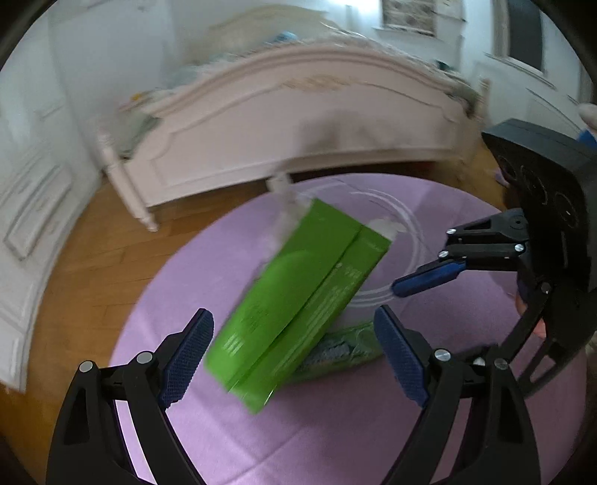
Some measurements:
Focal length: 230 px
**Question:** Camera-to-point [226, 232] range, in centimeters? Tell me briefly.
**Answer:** Point [226, 232] has a depth from the camera of 21.6 centimeters.

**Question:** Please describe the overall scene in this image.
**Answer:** The image shows a room with a wooden floor, a pale carved bed in the background and white furniture along the left side. In the foreground, green packages rest on a round purple surface. Black gripper parts with dark blue pads reach in from the bottom and the right.

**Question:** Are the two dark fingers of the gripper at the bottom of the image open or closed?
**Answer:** The two gripper fingers are open, with a gap between them.

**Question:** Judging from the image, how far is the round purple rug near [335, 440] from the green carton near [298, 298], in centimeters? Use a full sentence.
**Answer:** Measured point to point, the round purple rug near [335, 440] and the green carton near [298, 298] are 9.8 centimeters apart.

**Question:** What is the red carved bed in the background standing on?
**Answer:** The carved bed is not red but white or cream, and it stands on a wooden floor.

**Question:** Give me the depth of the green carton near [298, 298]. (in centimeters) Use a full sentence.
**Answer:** Judging by eye, the green carton near [298, 298] is 12.7 centimeters from the camera.

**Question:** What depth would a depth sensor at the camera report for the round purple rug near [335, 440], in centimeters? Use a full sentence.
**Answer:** The distance between the lens and the round purple rug near [335, 440] is 10.5 centimeters.

